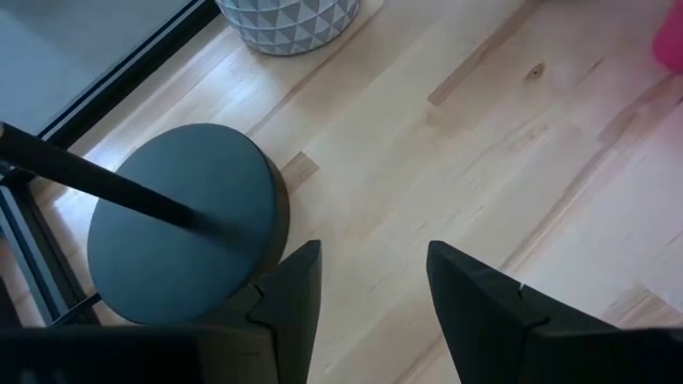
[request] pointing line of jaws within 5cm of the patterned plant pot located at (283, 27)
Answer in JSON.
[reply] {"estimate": false}
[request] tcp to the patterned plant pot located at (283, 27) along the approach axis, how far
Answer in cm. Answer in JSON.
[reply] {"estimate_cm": 20.5}
